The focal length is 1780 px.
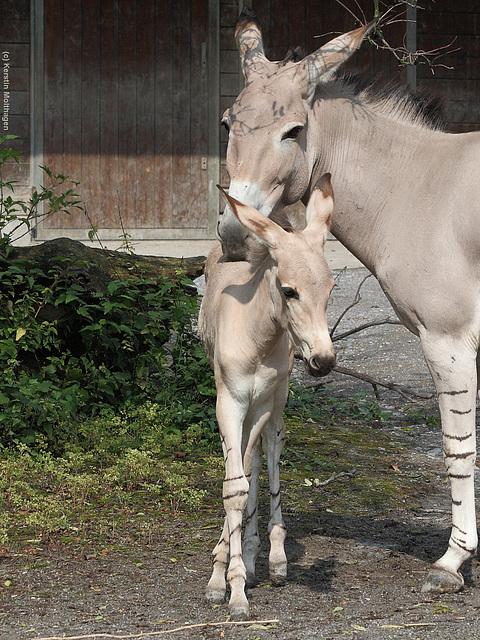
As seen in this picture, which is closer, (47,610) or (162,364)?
(47,610)

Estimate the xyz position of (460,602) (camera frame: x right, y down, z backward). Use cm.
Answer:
(98, 125, -792)

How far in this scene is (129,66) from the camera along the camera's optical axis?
2300cm

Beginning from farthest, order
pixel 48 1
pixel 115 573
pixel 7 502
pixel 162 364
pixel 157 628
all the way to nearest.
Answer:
pixel 48 1 → pixel 162 364 → pixel 7 502 → pixel 115 573 → pixel 157 628

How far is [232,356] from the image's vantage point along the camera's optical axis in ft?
25.5

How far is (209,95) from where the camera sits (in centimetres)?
2328

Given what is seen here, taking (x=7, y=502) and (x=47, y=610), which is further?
(x=7, y=502)

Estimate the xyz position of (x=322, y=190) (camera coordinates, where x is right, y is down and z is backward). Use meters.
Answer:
(0.36, -0.57, -7.79)

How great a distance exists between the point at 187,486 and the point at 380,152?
3.04m

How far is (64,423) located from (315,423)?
3.27m

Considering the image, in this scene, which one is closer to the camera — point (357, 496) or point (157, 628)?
point (157, 628)

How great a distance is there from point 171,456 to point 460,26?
13.9 metres

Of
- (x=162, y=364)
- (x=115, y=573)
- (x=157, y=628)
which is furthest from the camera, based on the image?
(x=162, y=364)

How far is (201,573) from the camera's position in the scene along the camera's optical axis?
27.8 feet

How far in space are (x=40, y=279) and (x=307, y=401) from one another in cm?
356

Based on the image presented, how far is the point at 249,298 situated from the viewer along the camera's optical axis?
8.02 m

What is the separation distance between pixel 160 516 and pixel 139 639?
3.16m

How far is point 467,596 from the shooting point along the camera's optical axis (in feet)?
26.5

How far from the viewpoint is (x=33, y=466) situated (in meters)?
11.2

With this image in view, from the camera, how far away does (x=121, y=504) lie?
10359 millimetres

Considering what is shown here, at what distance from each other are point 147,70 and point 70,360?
11.1 meters

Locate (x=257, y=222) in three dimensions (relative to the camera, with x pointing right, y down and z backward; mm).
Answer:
(71, -394, -7195)

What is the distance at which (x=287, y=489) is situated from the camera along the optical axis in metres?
11.2
